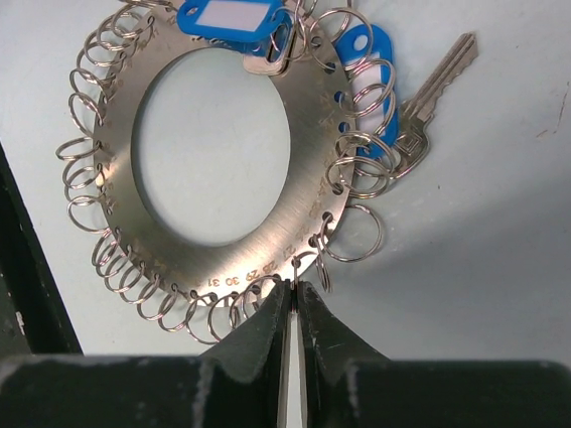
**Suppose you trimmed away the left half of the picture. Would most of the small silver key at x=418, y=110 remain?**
yes

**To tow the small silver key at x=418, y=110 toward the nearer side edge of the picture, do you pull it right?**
yes

